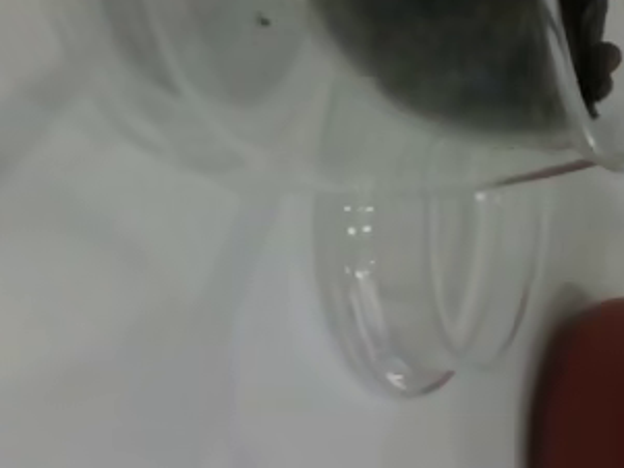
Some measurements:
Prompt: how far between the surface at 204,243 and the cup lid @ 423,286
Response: Around 3.9 in.

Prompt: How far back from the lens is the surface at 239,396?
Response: Around 10.3 in.

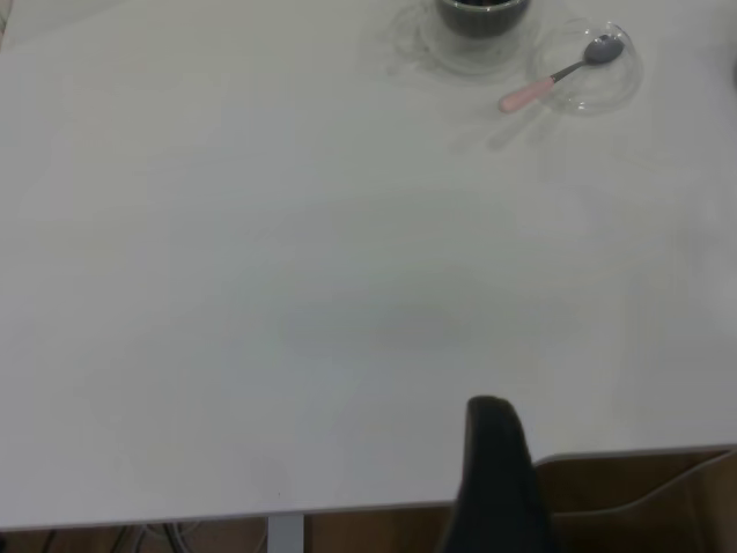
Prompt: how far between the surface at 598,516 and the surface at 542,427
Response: Around 30.8 in.

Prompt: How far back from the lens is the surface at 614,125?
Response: Around 21.9 in.

